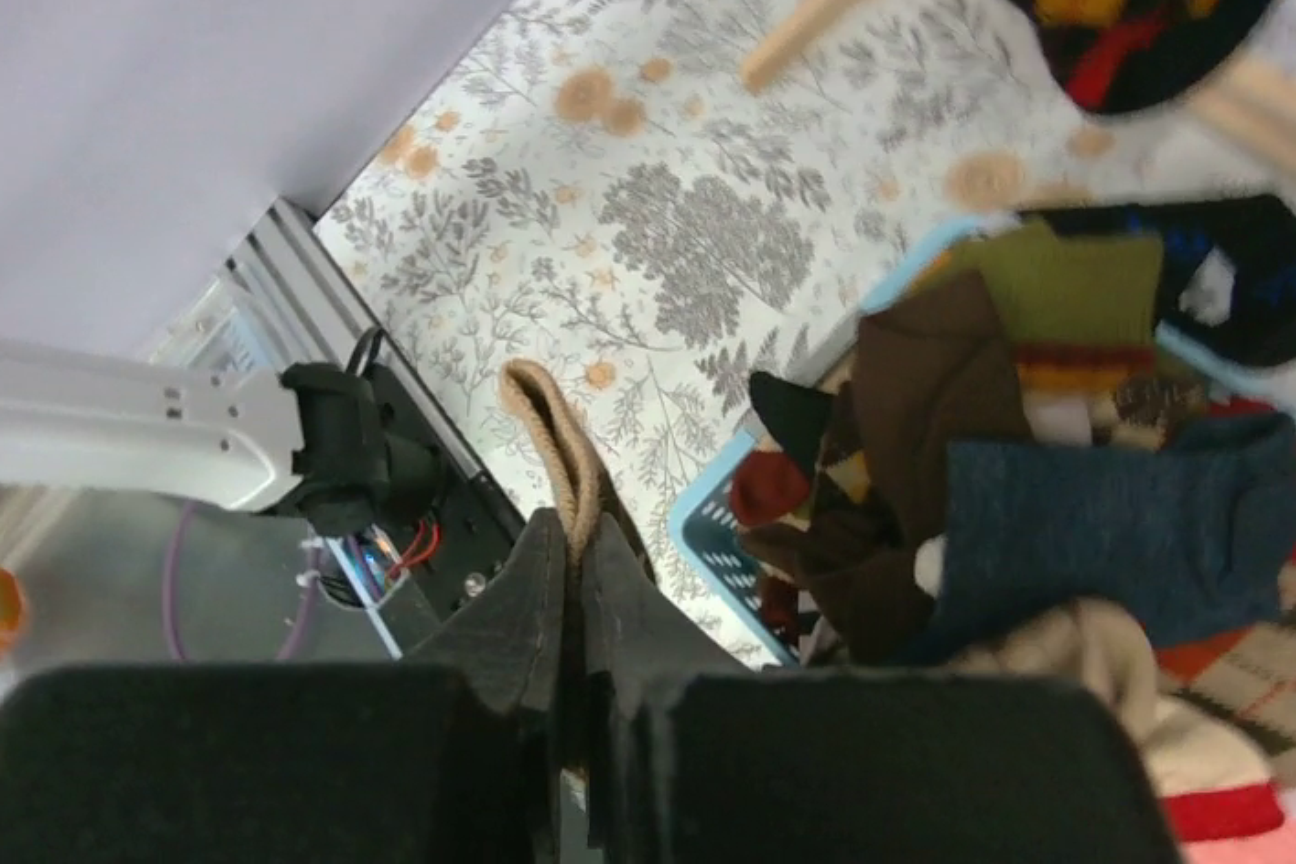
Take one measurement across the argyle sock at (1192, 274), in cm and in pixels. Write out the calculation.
Actual size ≈ 5.9 cm
Opposite edges: (1188, 201), (1197, 343)
Size in pixels = √((1197 − 1188)² + (343 − 201)²) = 142 px
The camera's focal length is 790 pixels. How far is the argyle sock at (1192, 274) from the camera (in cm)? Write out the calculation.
Depth = focal length × actual size ÷ size in pixels = 790 × 5.9 ÷ 142 = 32.8 cm
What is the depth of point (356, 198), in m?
0.645
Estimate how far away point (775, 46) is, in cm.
49.0
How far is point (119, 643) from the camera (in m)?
0.651
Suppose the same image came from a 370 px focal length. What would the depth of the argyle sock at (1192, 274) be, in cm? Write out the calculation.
Depth = focal length × actual size ÷ size in pixels = 370 × 5.9 ÷ 142 = 15.4 cm
